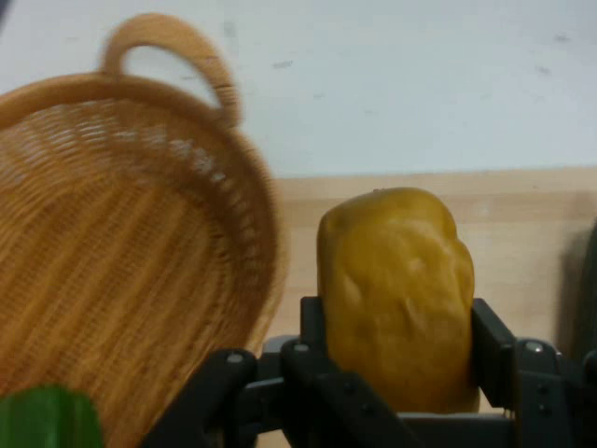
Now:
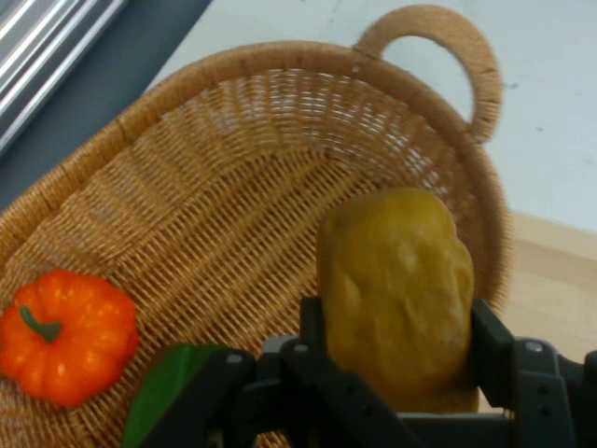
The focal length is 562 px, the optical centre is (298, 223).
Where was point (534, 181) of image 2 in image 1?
[323, 142]
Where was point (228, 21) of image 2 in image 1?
[5, 78]
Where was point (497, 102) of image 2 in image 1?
[230, 85]
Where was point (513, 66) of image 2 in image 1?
[282, 45]
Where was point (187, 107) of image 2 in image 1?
out of view
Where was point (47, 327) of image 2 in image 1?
out of view
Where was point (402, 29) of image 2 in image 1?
[125, 43]
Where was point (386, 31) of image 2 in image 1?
[117, 49]
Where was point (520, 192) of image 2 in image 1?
[313, 156]
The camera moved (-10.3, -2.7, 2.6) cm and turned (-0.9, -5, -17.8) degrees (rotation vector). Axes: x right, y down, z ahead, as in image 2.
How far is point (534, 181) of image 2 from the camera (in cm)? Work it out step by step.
Match in image 1: (323, 142)
Lens distortion: small
Corrected for the turn = (323, 142) rotated by (0.9, 5, 17.8) degrees = (397, 152)
Shift in x = 397 − 534 = -137 px
Pixels from centre = 397 − 298 = 99 px
Depth = (focal length × move right − pixels from centre × move ahead) ÷ shift = (562 × (-10.3) − 99 × 2.6) ÷ (-137) = (-5788.6 − 257.4) ÷ (-137) = -6046 ÷ (-137) = 44.1 cm
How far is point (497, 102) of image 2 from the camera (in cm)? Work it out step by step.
Match in image 1: (230, 85)
Lens distortion: small
Corrected for the turn = (230, 85) rotated by (0.9, 5, 17.8) degrees = (325, 70)
Shift in x = 325 − 497 = -172 px
Pixels from centre = 325 − 298 = 27 px
Depth = (focal length × move right − pixels from centre × move ahead) ÷ shift = (562 × (-10.3) − 27 × 2.6) ÷ (-172) = (-5788.6 − 70.2) ÷ (-172) = -5858.8 ÷ (-172) = 34.1 cm
